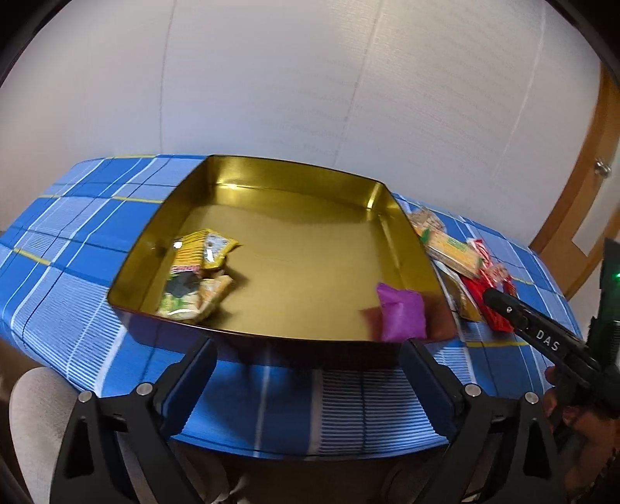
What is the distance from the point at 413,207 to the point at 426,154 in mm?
134

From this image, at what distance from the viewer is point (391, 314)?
199 millimetres

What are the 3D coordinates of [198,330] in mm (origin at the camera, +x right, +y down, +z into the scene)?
(-66, 36, 130)

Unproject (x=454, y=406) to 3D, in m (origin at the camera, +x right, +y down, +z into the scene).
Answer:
(0.050, 0.046, 0.059)

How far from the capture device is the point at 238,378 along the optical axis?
160 millimetres

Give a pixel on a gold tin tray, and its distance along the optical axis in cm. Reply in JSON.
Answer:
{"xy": [295, 178], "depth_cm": 34.5}

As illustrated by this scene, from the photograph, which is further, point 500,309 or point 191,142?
point 191,142

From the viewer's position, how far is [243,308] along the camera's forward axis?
20.5 centimetres

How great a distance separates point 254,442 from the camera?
0.420ft

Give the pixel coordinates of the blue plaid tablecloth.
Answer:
[78,240]

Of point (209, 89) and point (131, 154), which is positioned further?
point (131, 154)

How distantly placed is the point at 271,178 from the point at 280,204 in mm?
48

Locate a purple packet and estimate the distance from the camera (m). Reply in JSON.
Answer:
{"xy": [401, 314], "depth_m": 0.194}

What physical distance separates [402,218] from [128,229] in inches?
13.99

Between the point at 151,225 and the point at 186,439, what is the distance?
18.4 centimetres

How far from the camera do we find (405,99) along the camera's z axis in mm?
346

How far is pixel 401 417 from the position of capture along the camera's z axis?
0.157m

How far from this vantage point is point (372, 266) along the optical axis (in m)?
0.278

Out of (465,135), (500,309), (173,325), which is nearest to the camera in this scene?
(173,325)

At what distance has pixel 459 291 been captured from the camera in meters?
0.258
